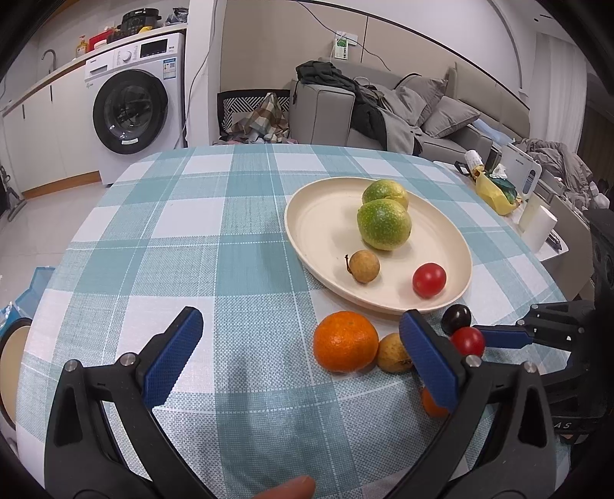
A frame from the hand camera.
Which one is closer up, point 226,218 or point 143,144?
Point 226,218
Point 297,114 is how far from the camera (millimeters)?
1415 millimetres
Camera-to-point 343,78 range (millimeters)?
1064 millimetres
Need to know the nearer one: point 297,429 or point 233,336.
Point 297,429
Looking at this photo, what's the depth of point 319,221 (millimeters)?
287 millimetres
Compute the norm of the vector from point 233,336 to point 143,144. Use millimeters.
1481 millimetres
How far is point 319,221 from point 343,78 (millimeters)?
1189 millimetres
